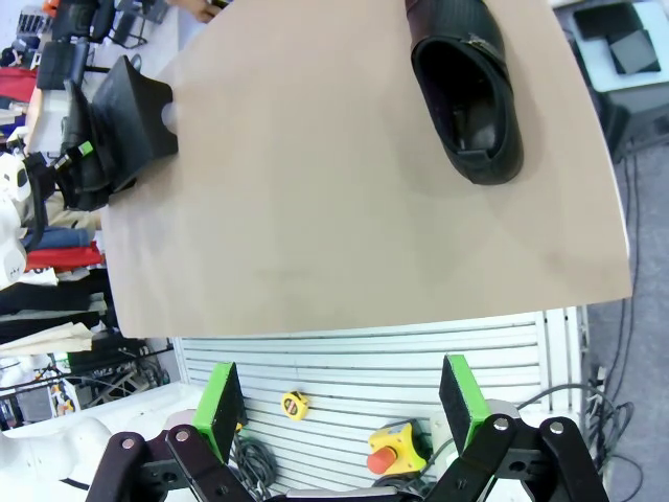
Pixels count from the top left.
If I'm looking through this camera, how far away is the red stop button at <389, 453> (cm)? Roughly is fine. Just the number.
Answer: 55
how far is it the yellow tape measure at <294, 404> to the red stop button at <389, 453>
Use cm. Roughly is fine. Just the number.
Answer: 27
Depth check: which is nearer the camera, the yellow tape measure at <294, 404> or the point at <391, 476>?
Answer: point at <391, 476>
